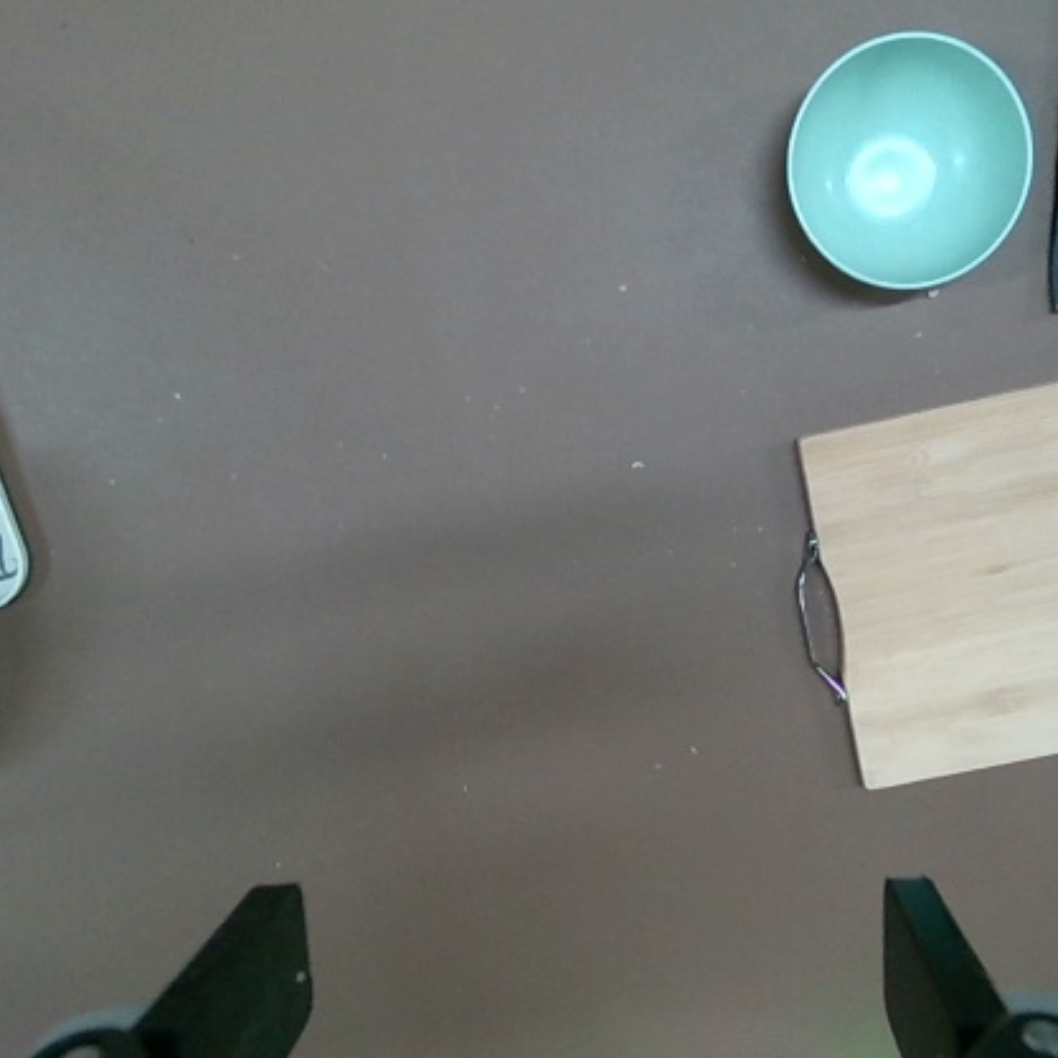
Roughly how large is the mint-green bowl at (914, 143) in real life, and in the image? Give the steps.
Real size: about 13.5 cm
Edges: (909, 34), (909, 287)
Apparent size = 287 - 34 = 253 px
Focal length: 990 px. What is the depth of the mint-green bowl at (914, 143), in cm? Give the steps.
Distance from the camera = focal length * real size / apparent size = 990 * 13.5 / 253 = 52.8 cm
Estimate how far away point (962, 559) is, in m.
0.61
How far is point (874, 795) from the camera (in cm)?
65.1
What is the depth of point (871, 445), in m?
0.60
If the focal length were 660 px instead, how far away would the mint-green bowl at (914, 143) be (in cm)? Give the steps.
Distance from the camera = focal length * real size / apparent size = 660 * 13.5 / 253 = 35.2 cm
